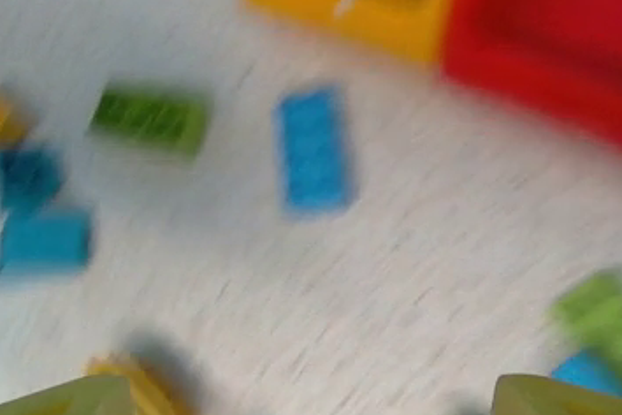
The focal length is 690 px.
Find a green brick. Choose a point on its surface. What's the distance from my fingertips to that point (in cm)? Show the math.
Where the fingertips would meet: pixel (311, 408), depth ≈ 9.3 cm
Green brick: pixel (167, 120), depth ≈ 39.1 cm
Ahead = object depth − fingertip depth = 39.1 − 9.3 = 29.8 cm
Right of the fingertips ≈ -7.7 cm
Down from the fingertips ≈ -5.3 cm
Straight-line distance = √(ahead² + right² + down²) = √(29.8² + (-7.7)² + (-5.3)²) = 31.2 cm
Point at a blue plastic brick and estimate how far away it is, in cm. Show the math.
Location: (308, 118)
Edge pixels: (307, 91), (321, 212)
Size in pixels = √((321 − 307)² + (212 − 91)²) = 122 px
True size ≈ 6.5 cm
Depth = focal length × true size / size in pixels = 690 × 6.5 / 122 = 36.8 cm
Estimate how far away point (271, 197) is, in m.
0.38
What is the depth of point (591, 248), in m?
0.32
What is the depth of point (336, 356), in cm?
33.5
